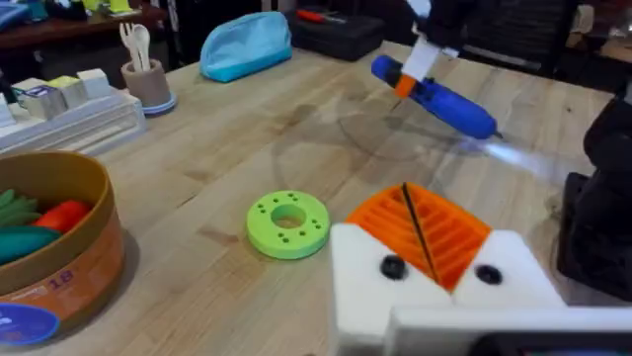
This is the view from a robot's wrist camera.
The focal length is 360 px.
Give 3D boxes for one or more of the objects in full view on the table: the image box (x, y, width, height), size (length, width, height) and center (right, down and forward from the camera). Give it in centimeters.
green ring: [247, 191, 83, 68]; [8.3, 8.1, 1.9]; [-3.0, 5.1, 38.3] cm

